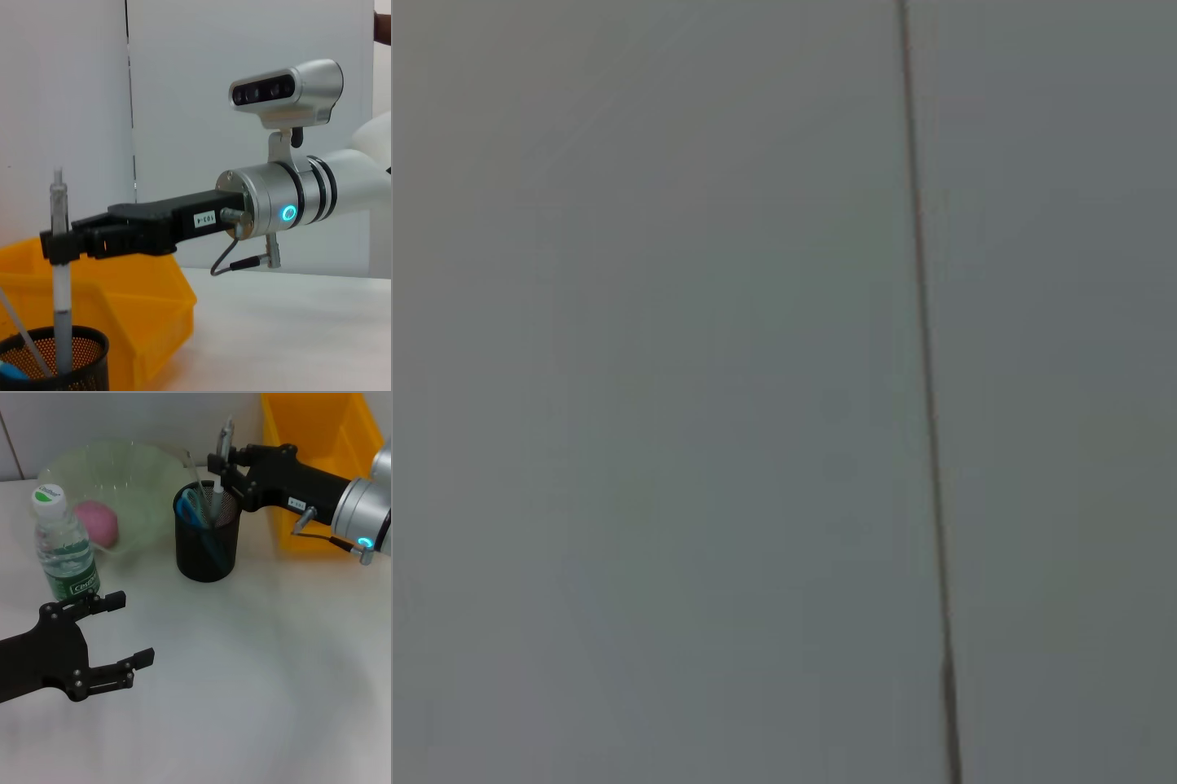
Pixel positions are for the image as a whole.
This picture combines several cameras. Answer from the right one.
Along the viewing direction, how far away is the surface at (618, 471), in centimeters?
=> It's about 62.8 cm away.
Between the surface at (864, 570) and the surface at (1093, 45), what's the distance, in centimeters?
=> It's about 17.1 cm.
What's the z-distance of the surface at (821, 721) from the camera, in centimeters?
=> Estimated at 54.8 cm.
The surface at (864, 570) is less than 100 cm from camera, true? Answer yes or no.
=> yes
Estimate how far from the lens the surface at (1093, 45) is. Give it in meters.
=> 0.444 m from the camera.
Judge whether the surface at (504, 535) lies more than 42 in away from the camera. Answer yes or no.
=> no
